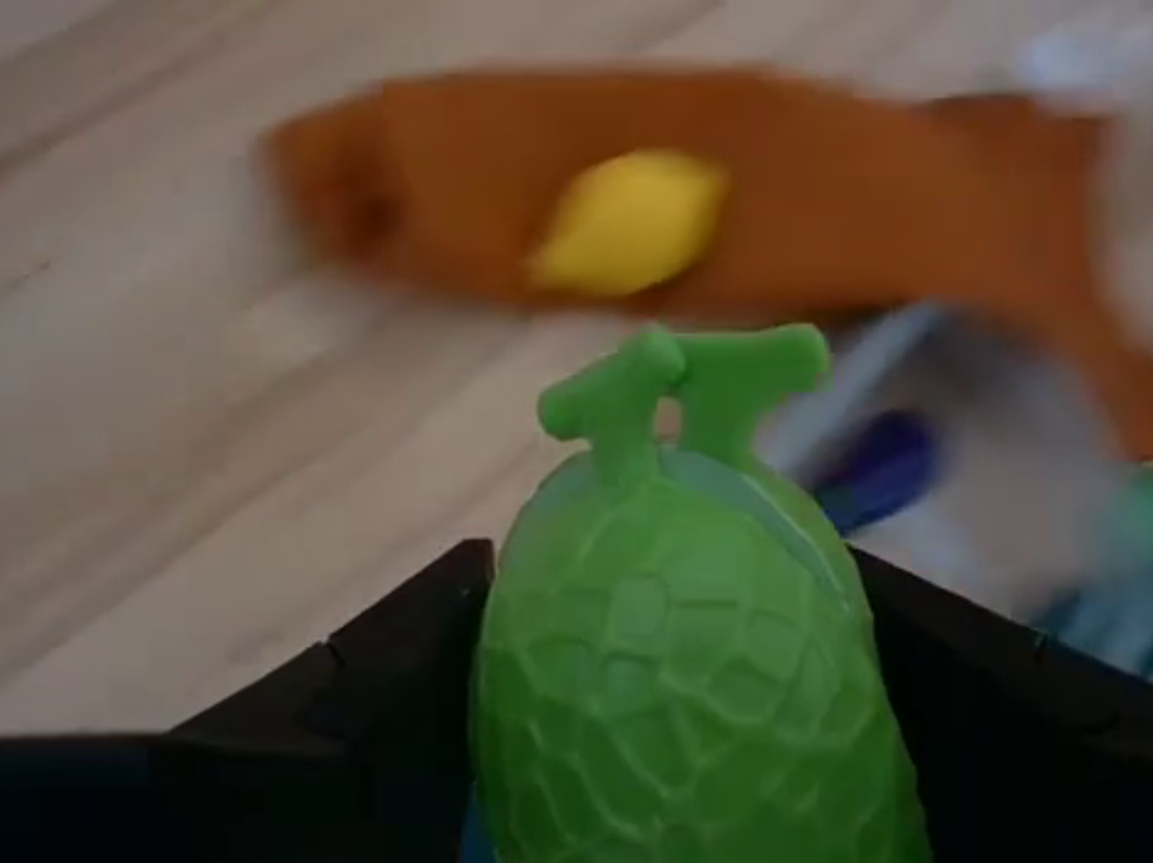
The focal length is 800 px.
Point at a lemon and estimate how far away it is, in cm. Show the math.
Position in the image: (634, 219)
Endpoints: (614, 295), (642, 153)
Apparent span = √((642 − 614)² + (295 − 153)²) = 145 px
Actual span ≈ 4.6 cm
Distance = focal length × actual span / apparent span = 800 × 4.6 / 145 = 25.4 cm
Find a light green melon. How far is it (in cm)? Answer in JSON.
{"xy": [690, 648], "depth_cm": 7.1}
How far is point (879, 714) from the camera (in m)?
0.077
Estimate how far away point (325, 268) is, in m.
0.254
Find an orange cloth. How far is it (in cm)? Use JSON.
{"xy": [899, 182], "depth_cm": 27.4}
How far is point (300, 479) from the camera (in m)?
0.250
